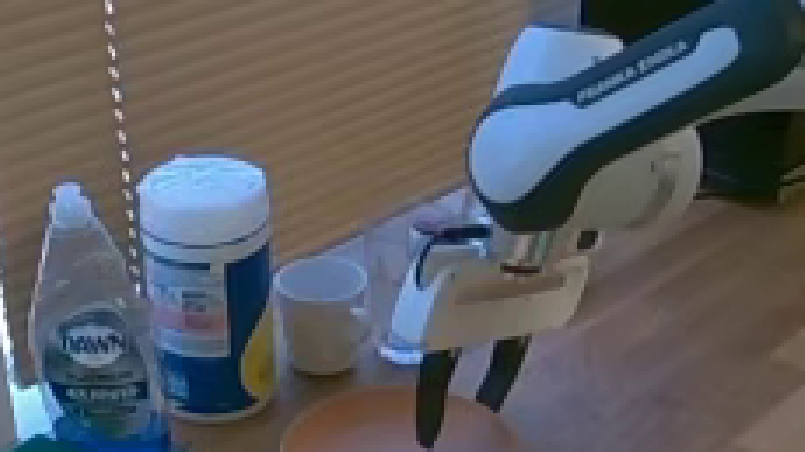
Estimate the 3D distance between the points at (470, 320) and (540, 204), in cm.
18.5
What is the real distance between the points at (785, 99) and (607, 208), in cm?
15.4
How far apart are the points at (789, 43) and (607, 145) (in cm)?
12.7
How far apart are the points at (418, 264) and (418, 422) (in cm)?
15.5
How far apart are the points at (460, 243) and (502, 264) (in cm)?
4.5
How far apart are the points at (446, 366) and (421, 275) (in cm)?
9.4
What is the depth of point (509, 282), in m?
1.11
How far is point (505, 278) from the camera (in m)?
1.10
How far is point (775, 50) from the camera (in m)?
0.81
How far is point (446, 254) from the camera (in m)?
1.05
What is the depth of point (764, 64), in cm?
81.2
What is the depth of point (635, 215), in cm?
97.6
